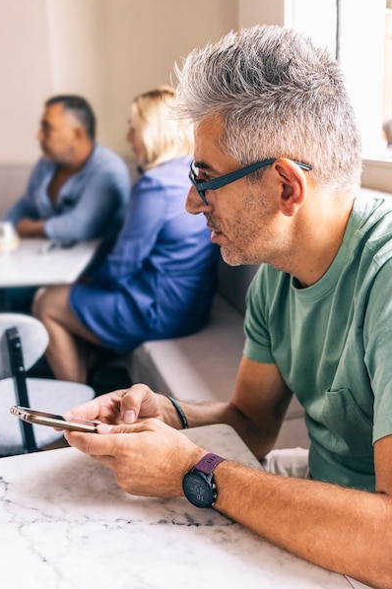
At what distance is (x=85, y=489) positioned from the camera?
96cm

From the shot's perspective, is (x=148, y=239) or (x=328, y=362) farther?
(x=148, y=239)

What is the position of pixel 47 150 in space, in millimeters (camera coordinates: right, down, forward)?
(-800, -779, 3560)

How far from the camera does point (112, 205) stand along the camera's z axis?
3377mm

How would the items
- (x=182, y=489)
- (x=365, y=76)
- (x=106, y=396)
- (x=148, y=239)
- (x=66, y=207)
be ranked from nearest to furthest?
(x=182, y=489) < (x=106, y=396) < (x=365, y=76) < (x=148, y=239) < (x=66, y=207)

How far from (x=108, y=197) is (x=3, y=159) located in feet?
4.37

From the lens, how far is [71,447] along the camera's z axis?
3.55 ft

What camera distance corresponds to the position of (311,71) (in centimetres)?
107

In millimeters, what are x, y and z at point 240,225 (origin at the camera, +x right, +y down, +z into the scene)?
(78, -121, 1148)

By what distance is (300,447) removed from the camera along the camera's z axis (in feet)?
5.78

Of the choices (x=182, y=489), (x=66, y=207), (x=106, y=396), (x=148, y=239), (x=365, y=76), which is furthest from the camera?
(x=66, y=207)

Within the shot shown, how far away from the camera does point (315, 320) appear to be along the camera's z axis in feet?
3.90

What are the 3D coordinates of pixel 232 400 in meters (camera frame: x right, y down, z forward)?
(0.08, 0.23, 1.41)

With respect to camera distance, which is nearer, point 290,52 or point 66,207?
point 290,52

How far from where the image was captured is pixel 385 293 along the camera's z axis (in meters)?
0.97

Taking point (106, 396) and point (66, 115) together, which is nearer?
point (106, 396)

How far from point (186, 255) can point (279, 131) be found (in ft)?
5.77

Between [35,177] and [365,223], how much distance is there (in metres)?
3.00

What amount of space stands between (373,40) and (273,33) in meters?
1.37

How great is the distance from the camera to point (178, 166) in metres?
2.77

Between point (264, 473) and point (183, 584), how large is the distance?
22cm

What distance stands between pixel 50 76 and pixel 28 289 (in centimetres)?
140

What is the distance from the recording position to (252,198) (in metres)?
1.12
